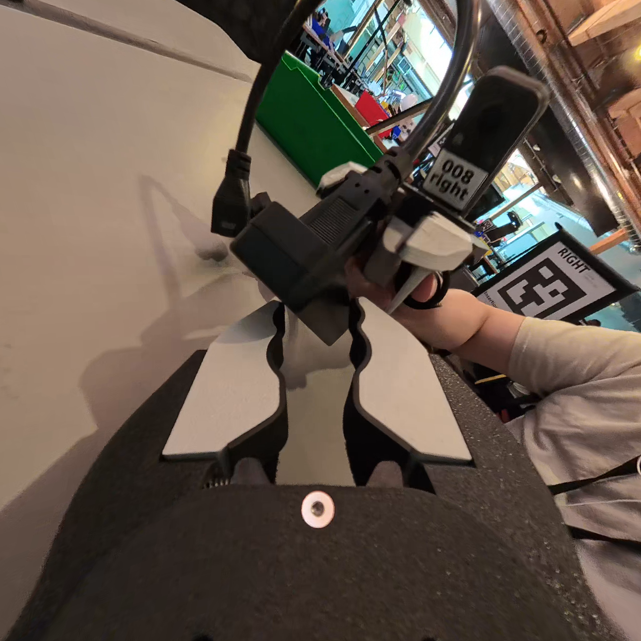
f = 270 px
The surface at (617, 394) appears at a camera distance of thirteen inches.
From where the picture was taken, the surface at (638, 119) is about one hundred fifty-one inches away.
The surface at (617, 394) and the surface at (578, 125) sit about two hundred thirty-nine inches from each other.
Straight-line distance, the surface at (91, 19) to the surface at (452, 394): nineteen inches.
